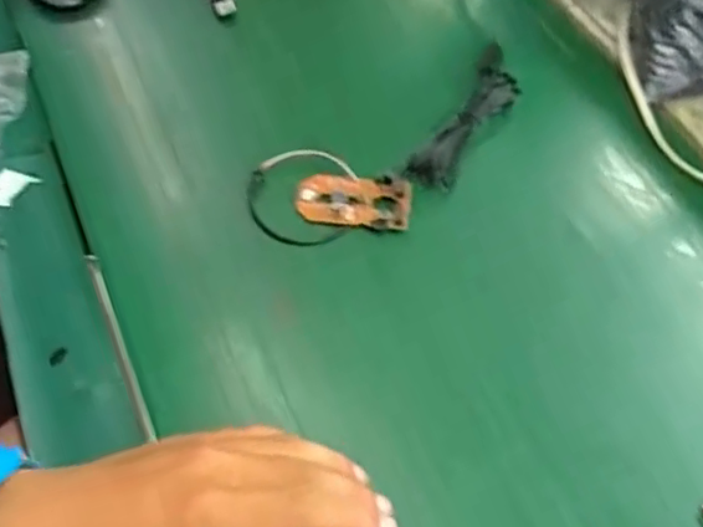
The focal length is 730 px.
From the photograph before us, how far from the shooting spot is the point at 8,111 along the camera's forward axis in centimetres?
47.0

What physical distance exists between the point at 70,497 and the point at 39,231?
0.633 ft

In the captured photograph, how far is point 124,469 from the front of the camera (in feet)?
1.027

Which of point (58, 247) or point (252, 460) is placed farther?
point (58, 247)

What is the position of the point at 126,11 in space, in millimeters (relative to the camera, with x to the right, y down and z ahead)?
(-188, -209, 611)

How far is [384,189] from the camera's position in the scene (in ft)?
1.520

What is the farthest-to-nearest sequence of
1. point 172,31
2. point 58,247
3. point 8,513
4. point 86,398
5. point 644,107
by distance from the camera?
point 172,31, point 644,107, point 58,247, point 86,398, point 8,513

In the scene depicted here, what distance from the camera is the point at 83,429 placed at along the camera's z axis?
0.365m

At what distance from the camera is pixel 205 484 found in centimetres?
29.7

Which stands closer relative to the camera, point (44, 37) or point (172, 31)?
point (44, 37)

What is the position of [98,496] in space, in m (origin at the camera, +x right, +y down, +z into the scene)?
(-0.103, 0.095, 0.300)

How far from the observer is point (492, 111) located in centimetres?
51.7

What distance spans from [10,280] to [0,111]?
4.88 inches

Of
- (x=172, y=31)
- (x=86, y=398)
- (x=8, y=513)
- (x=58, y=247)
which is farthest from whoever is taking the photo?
(x=172, y=31)

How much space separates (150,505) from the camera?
0.290 metres

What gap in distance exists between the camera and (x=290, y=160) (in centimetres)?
46.9

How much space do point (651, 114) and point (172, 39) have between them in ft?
1.325

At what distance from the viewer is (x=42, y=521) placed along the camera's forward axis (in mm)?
292

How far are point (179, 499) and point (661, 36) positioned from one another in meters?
0.460

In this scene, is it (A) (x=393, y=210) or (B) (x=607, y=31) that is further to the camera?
(B) (x=607, y=31)

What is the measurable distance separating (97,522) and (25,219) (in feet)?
0.727

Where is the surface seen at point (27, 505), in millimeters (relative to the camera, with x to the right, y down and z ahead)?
(-132, 98, 299)

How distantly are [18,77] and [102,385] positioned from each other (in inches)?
9.61
